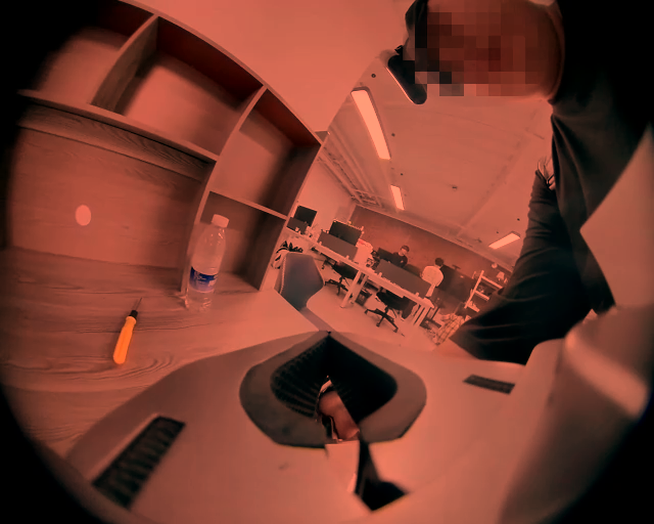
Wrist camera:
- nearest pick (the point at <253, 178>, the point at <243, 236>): the point at <253, 178>
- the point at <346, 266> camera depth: 9.3 ft
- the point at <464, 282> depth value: 10.5 ft
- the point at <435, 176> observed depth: 7.4 ft
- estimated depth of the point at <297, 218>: 10.4 ft
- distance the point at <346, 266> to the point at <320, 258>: 2.0 ft
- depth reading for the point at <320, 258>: 10.2 ft
